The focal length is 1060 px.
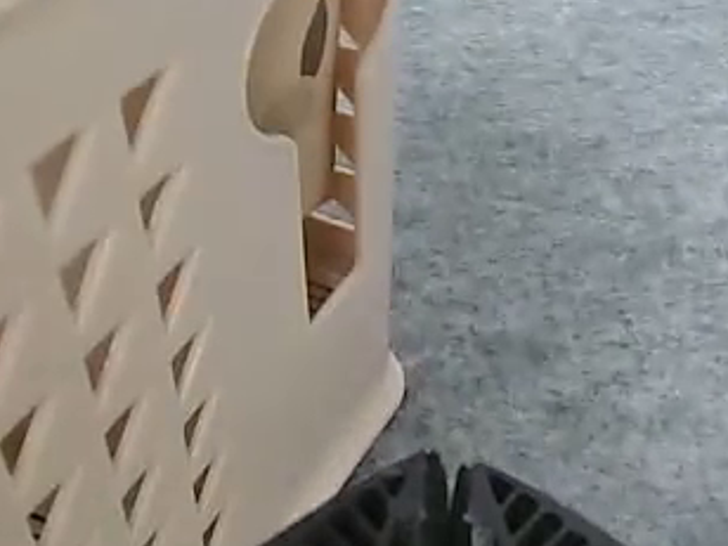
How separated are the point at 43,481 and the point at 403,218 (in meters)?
0.188

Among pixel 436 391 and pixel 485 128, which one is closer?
pixel 436 391

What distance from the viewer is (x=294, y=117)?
0.195 meters

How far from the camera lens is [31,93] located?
128 millimetres

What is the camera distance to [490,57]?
40.5 centimetres

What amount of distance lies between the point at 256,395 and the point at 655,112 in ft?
0.732

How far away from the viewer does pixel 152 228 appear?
15.9 centimetres

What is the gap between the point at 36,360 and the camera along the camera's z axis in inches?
5.78

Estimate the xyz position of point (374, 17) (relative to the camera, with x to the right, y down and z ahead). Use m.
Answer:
(0.002, -0.048, 0.202)

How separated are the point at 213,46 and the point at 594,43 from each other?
28.5 cm

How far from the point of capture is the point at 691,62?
40.1cm

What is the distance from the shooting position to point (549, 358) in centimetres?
28.4

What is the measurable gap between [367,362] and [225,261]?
8.4 cm

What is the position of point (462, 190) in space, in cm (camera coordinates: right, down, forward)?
(3.1, -2.7, 34.1)

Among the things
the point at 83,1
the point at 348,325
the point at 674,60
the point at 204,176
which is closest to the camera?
the point at 83,1

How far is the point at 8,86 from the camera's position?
125 millimetres

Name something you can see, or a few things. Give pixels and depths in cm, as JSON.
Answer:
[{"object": "basket", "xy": [57, 180], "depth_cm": 13.8}]

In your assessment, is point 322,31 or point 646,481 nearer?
point 322,31
